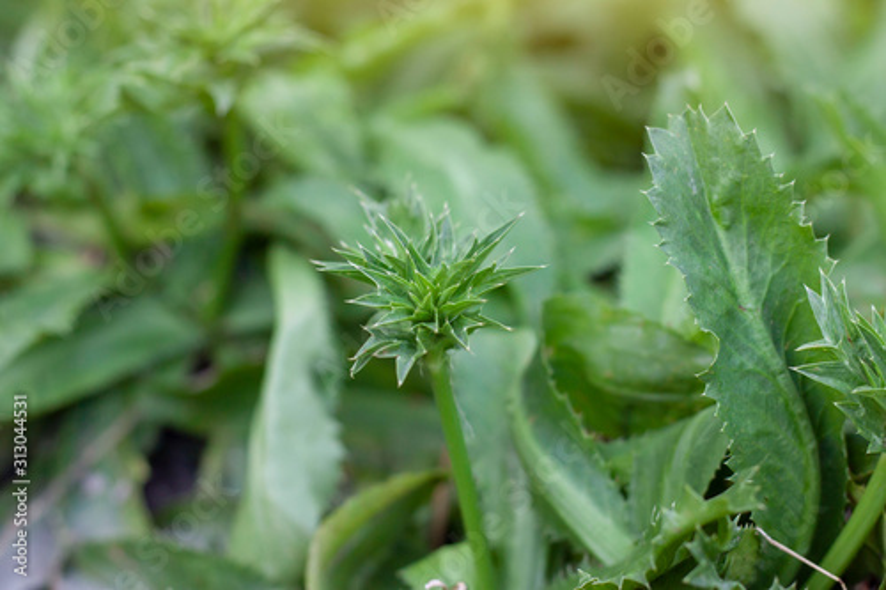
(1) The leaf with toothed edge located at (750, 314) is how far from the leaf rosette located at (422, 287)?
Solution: 73 millimetres.
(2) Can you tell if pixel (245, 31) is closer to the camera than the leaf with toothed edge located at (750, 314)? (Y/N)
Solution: N.
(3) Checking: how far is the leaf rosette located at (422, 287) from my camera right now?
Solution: 270 millimetres.
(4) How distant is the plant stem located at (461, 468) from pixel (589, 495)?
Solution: 39 millimetres.
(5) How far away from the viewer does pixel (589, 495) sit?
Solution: 315 millimetres.
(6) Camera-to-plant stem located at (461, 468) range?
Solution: 292 millimetres.
